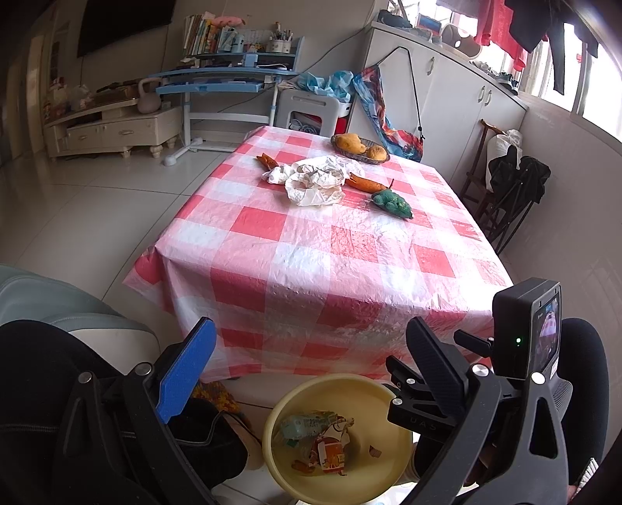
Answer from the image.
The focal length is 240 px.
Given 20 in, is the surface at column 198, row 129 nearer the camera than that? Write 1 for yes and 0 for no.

0

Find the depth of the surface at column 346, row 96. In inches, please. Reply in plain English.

The camera is 41.3 in from the surface at column 346, row 96.

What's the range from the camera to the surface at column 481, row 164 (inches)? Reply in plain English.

The depth is 47.0 in.

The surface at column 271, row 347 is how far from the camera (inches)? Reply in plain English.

The camera is 11.8 in from the surface at column 271, row 347.

